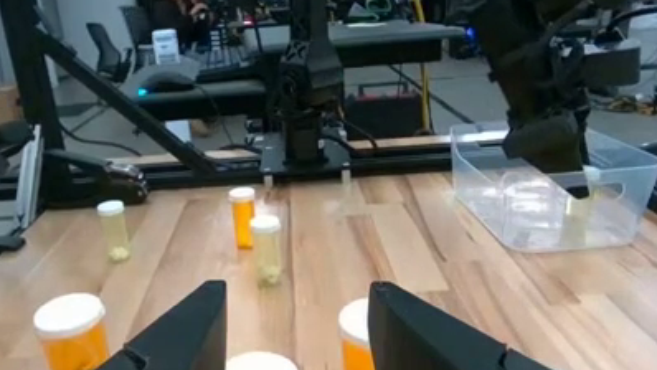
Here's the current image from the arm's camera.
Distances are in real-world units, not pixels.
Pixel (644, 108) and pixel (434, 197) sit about 3.839 m from each other.
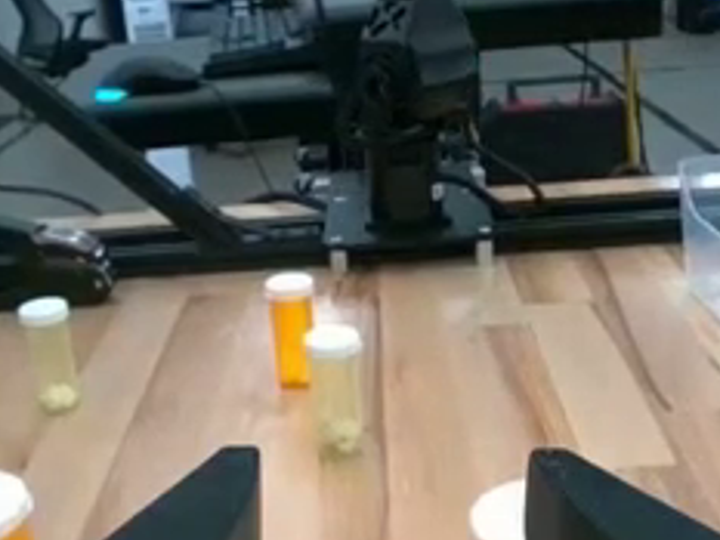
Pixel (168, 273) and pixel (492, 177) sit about 0.280 m from each other.
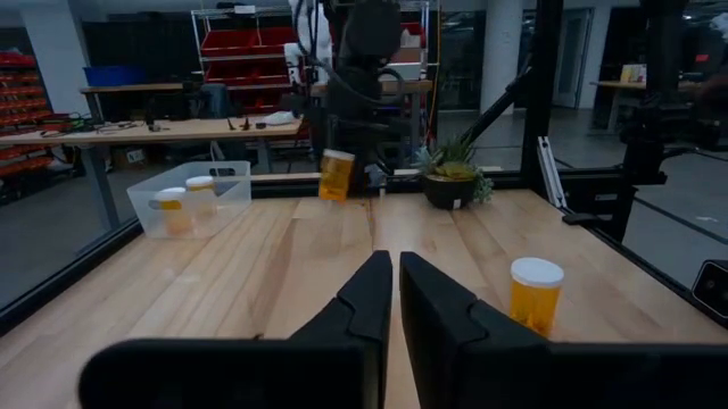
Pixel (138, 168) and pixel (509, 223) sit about 3.975 m from each other.
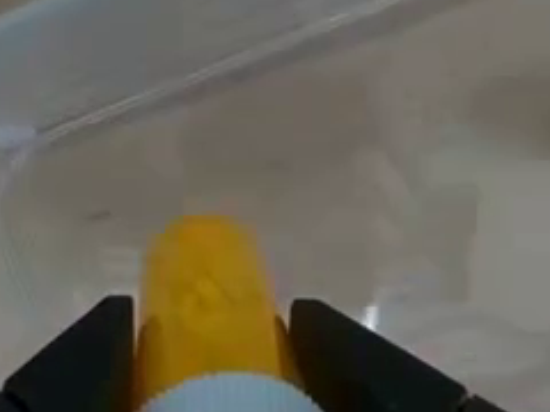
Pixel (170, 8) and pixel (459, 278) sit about 0.088 m from each other.
